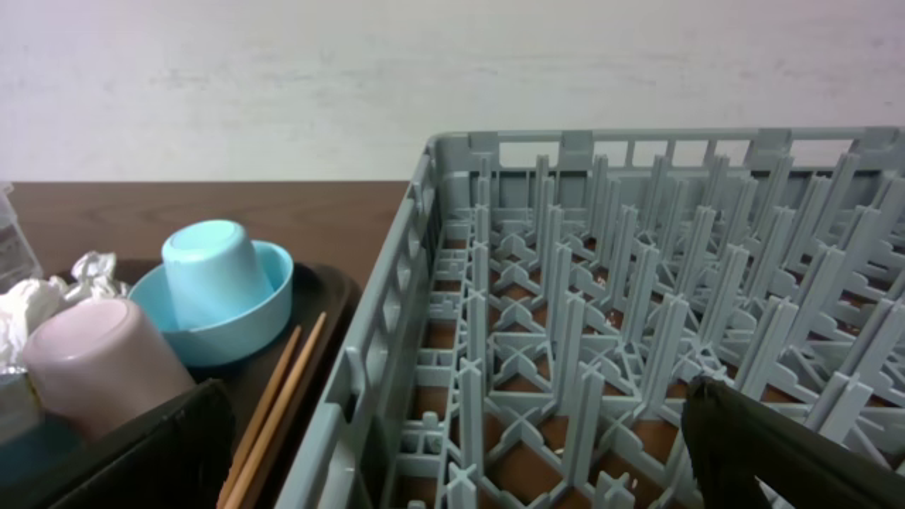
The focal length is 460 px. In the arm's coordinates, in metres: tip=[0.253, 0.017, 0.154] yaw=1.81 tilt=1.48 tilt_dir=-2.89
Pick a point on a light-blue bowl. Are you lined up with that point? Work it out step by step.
Light-blue bowl: pixel (215, 345)
Where the gripper would land if lowered vertically: below the image
Offset right in the image ≈ -0.176 m
Offset up in the image ≈ 0.182 m
Image right, in the arm's axes = (cos(yaw), sin(yaw)) = (cos(1.81), sin(1.81)) = (-0.237, 0.972)
Image up, in the arm's axes = (-sin(yaw), cos(yaw)) = (-0.972, -0.237)
Move = offset right × image right + offset up × image up = -0.176 × (-0.237, 0.972) + 0.182 × (-0.972, -0.237) = (-0.135, -0.214) m
New position = tip + move = (0.253, 0.017) + (-0.135, -0.214) = (0.118, -0.197) m
Length of the move = √((-0.135)² + (-0.214)²) = 0.253 m
Lined up (within 0.02 m)? 0.253 ≥ 0.02, so no
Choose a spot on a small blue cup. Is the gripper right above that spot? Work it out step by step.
Small blue cup: pixel (218, 282)
Where the gripper would land if lowered vertically: below the image
Offset right in the image ≈ -0.166 m
Offset up in the image ≈ 0.195 m
Image right, in the arm's axes = (cos(yaw), sin(yaw)) = (cos(1.81), sin(1.81)) = (-0.237, 0.972)
Image up, in the arm's axes = (-sin(yaw), cos(yaw)) = (-0.972, -0.237)
Move = offset right × image right + offset up × image up = -0.166 × (-0.237, 0.972) + 0.195 × (-0.972, -0.237) = (-0.150, -0.208) m
New position = tip + move = (0.253, 0.017) + (-0.150, -0.208) = (0.103, -0.191) m
Length of the move = √((-0.150)² + (-0.208)²) = 0.256 m
Lined up (within 0.02 m)? 0.256 ≥ 0.02, so no
